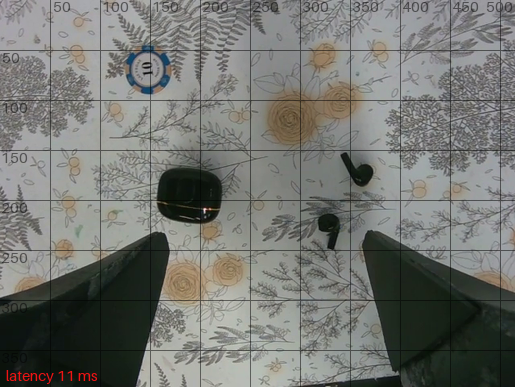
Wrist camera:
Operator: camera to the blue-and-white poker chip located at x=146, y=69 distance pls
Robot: 29.8 centimeters
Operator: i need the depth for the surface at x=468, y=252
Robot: 28.3 centimeters
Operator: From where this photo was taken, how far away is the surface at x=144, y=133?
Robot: 30.4 centimeters
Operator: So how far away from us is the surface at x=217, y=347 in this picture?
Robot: 31.5 centimeters
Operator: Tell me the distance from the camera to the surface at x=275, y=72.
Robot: 28.8 centimeters
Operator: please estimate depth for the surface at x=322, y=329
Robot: 30.3 centimeters
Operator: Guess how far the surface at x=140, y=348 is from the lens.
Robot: 12.1 centimeters
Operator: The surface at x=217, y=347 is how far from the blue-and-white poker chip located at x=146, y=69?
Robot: 25.3 centimeters
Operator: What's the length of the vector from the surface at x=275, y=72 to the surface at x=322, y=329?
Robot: 22.3 centimeters
